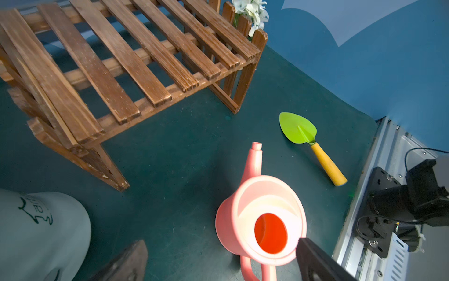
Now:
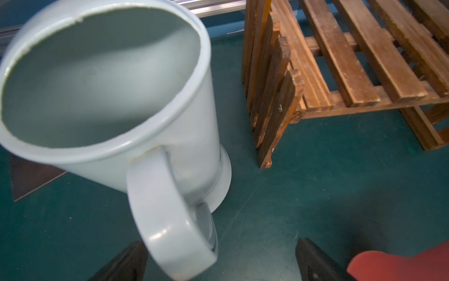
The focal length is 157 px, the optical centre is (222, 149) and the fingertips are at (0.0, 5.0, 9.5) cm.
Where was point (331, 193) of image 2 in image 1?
[188, 176]
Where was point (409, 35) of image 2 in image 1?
[154, 52]
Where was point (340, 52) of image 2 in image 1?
[101, 80]
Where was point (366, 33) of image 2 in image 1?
[121, 57]
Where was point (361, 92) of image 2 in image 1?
[123, 110]
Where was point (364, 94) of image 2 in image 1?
[126, 111]
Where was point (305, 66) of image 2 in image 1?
[68, 102]
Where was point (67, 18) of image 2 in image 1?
out of view
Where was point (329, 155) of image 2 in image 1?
[177, 147]
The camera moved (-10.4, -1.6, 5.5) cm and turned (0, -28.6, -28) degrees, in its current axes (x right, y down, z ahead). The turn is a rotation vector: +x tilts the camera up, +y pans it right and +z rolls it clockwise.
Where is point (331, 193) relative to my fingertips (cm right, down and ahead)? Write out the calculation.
Match in image 1: (188, 176)
Lens distortion: small
Without the rotation = (188, 176) rotated by (0, 28.6, 28) degrees = (256, 176)
Parallax in x = 256 - 331 = -75 px
Pixels from centre = 256 - 222 = 34 px
Depth = (focal length × move right - pixels from centre × move ahead) / parallax = (157 × (-10.4) - 34 × 5.5) / (-75) = (-1632.8 - 187) / (-75) = -1819.8 / (-75) = 24.3 cm
Right of the camera ≈ 16.9 cm
Down from the camera ≈ 6.3 cm
From the fingertips = (right, down, depth) - fingertips = (16.9, 6.3, 24.3) - (0.0, 5.0, 9.5) = (16.9, 1.3, 14.8) cm
Between the fingers? no
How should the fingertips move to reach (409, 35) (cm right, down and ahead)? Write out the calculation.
Match in image 1: (154, 52)
Lens distortion: small
Without the rotation = (154, 52) rotated by (0, 28.6, 28) degrees = (285, 52)
Parallax in x = 285 - 409 = -124 px
Pixels from centre = 285 - 222 = 63 px
Depth = (focal length × move right - pixels from centre × move ahead) / parallax = (157 × (-10.4) - 63 × 5.5) / (-124) = (-1632.8 - 346.5) / (-124) = -1979.3 / (-124) = 16.0 cm
Right of the camera ≈ 19.0 cm
Down from the camera ≈ -10.8 cm
From the fingertips = (right, down, depth) - fingertips = (19.0, -10.8, 16.0) - (0.0, 5.0, 9.5) = (19.0, -15.8, 6.5) cm
Between the fingers? no
